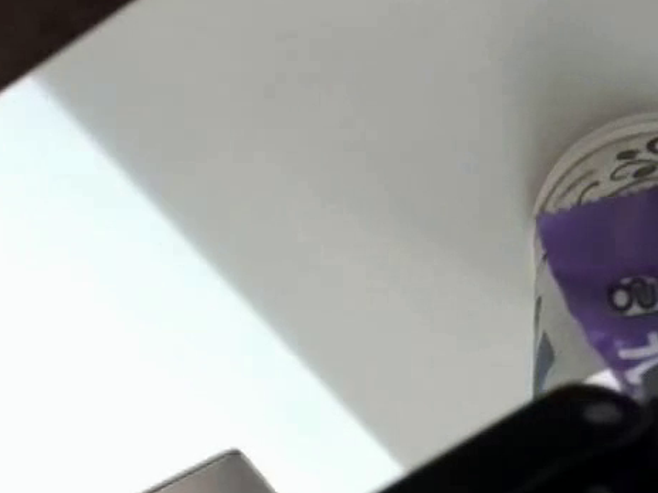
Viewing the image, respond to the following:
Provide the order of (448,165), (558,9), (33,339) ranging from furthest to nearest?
1. (33,339)
2. (448,165)
3. (558,9)

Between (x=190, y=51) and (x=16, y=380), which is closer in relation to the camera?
(x=190, y=51)

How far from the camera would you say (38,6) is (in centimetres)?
140.8

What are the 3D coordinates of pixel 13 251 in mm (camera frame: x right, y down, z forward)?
(-110, 2, 408)

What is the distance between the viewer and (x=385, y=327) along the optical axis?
1.237 feet

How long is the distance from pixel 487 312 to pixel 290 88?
0.331 feet

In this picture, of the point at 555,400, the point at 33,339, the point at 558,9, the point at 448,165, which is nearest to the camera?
the point at 555,400

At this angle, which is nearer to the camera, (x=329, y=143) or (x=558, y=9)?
(x=558, y=9)

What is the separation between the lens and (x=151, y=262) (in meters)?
0.393

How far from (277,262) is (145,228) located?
0.048m

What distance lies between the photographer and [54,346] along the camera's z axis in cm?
42.3

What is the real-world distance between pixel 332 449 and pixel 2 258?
5.44 inches

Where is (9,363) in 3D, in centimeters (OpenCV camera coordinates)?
(-11.8, 4.4, 43.3)

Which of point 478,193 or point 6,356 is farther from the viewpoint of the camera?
point 6,356

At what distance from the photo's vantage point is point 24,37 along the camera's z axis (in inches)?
56.49

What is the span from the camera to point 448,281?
36.1 cm

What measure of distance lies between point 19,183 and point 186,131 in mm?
67

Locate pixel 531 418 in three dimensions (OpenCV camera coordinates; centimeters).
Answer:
(2.3, 2.0, 11.7)

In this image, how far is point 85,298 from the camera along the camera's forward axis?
408 mm

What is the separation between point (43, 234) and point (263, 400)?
98 mm

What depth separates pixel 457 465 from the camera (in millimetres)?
109

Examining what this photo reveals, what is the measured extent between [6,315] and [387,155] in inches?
6.50

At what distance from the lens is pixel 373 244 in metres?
0.363
